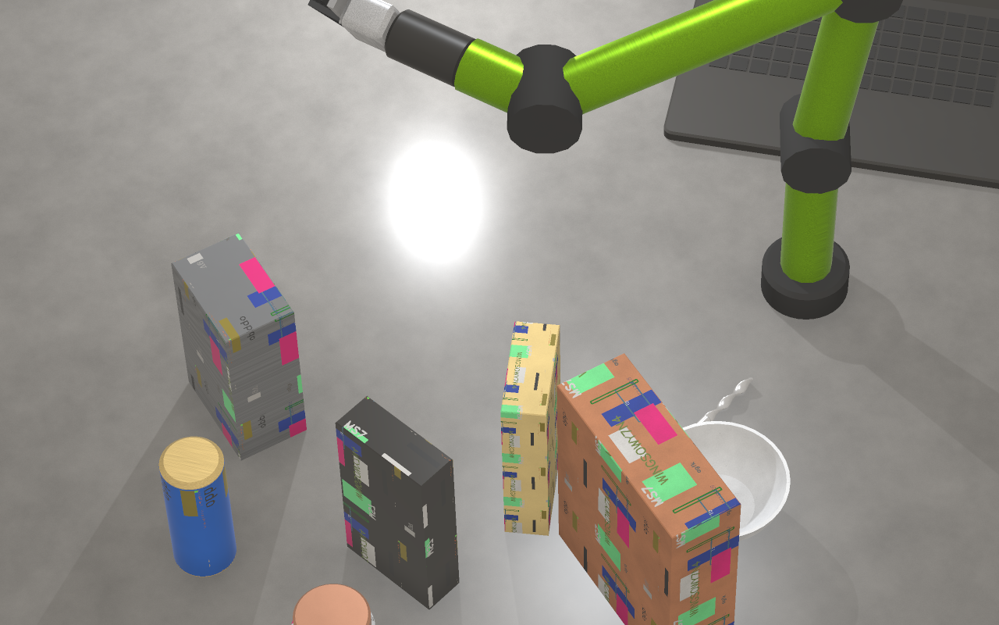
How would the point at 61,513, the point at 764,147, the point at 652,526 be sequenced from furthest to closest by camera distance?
the point at 764,147 > the point at 61,513 > the point at 652,526

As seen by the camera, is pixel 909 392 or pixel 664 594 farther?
pixel 909 392

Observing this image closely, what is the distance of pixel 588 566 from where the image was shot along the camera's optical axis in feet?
9.513

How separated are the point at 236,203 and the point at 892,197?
0.595 m

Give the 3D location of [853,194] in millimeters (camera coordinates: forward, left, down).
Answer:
(3162, -321, -107)

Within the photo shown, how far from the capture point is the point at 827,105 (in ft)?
9.424

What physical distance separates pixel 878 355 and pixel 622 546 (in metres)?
0.374

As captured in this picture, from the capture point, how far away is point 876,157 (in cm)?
317.3

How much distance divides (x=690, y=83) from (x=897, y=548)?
0.539 metres

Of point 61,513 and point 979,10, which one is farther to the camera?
point 979,10

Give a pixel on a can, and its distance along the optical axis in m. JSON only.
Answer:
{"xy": [197, 506], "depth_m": 2.833}

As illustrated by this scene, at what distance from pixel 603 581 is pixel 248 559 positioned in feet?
0.987

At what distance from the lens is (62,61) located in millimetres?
3284

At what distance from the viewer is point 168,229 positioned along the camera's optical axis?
10.345 feet

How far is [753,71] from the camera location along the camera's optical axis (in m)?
3.240

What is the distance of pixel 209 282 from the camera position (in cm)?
290.1

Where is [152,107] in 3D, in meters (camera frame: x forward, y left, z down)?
(3.245, 0.323, -0.191)

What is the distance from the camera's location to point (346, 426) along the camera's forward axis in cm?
279.2
